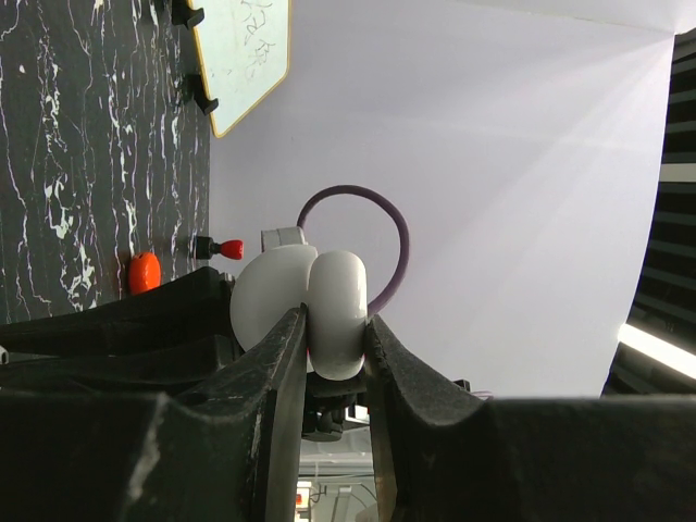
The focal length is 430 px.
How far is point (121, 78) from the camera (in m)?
0.383
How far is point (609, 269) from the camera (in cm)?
94.6
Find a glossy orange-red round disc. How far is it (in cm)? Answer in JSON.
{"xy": [144, 271], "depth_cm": 42.4}
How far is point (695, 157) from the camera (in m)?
2.279
